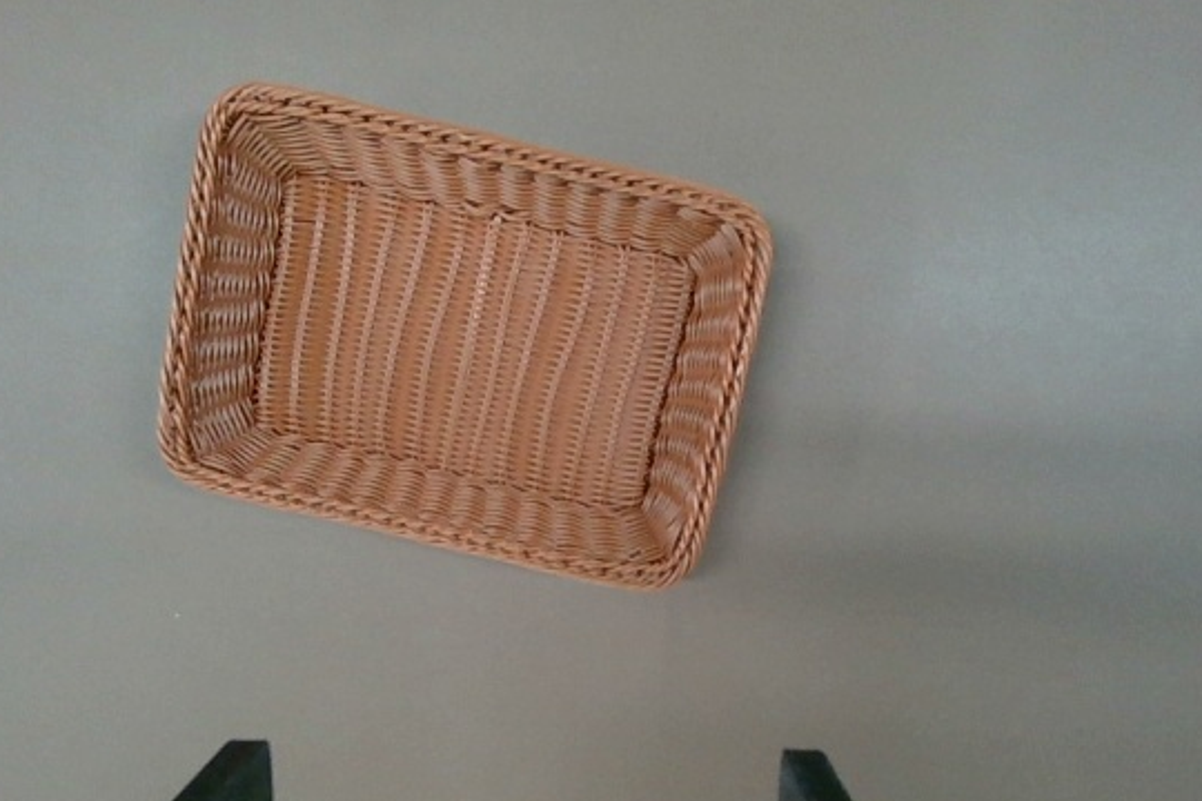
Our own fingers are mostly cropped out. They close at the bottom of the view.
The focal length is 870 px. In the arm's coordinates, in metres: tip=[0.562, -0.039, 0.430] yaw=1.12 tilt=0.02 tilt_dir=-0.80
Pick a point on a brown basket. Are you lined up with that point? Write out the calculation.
Brown basket: pixel (452, 337)
Spot straight below the gripper: (572, 492)
Error right in the picture ~ -0.077 m
Error up in the picture ~ 0.106 m
Picture right, in the arm's axes = (cos(yaw), sin(yaw)) = (cos(1.12), sin(1.12)) = (0.436, 0.900)
Picture up, in the arm's axes = (-sin(yaw), cos(yaw)) = (-0.900, 0.436)
Move = error right * picture right + error up * picture up = -0.077 * (0.436, 0.900) + 0.106 * (-0.900, 0.436) = (-0.129, -0.023) m
New position = tip + move = (0.562, -0.039) + (-0.129, -0.023) = (0.433, -0.062) m
Distance to move = sqrt((-0.129)**2 + (-0.023)**2) = 0.131 m
Lined up (within 0.02 m)? 0.131 >= 0.02, so no
